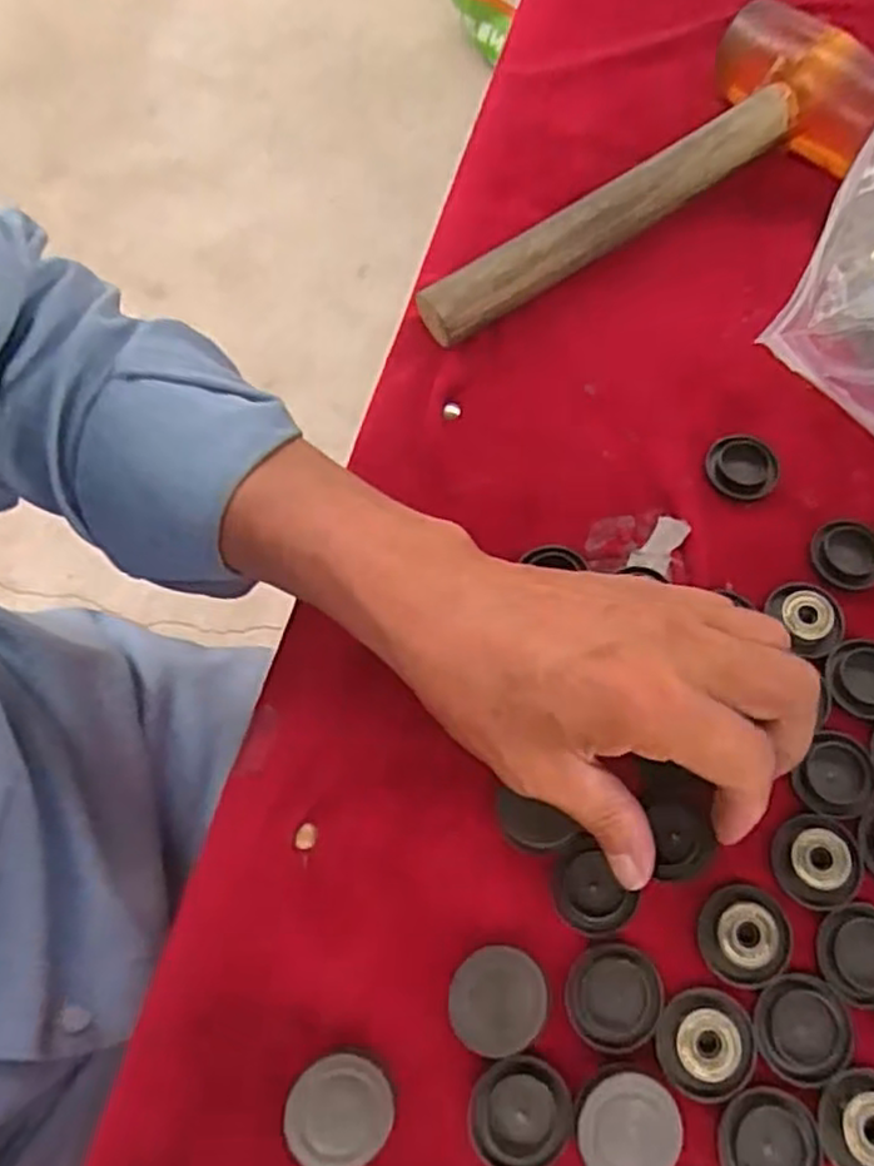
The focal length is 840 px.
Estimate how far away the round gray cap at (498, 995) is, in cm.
28.1
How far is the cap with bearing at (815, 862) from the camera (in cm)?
30.8
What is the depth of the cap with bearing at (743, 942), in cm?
29.6
